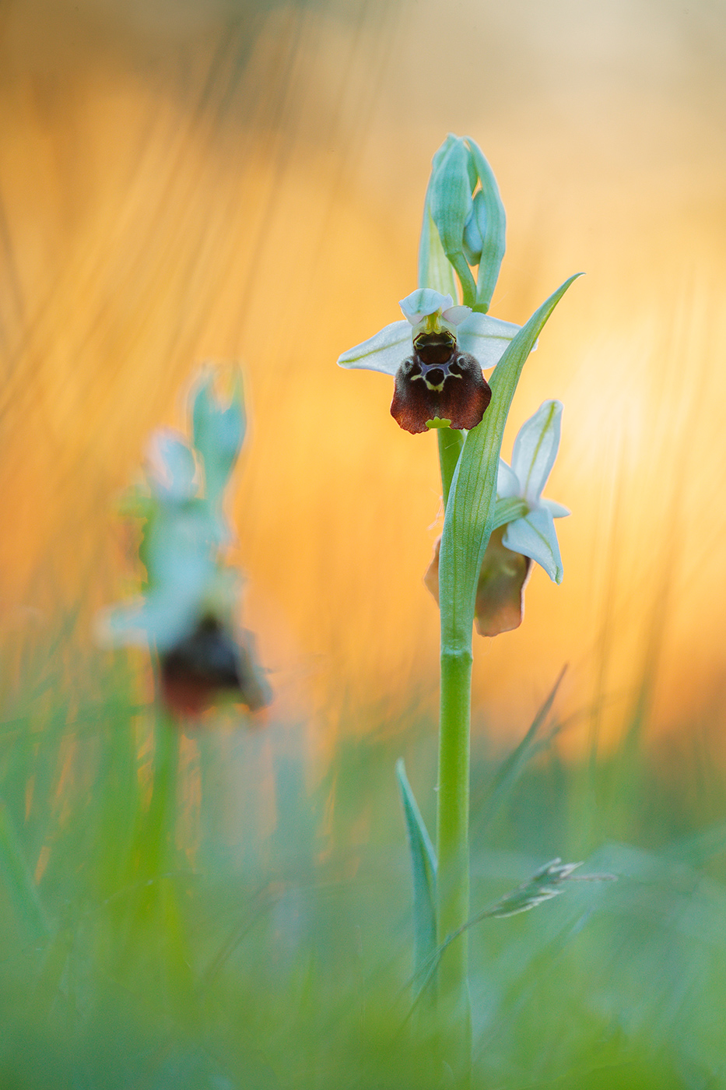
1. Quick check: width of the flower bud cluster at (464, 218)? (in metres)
0.010m.
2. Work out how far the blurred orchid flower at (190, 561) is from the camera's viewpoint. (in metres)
0.159m.
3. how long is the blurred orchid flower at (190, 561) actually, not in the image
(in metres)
0.054m.
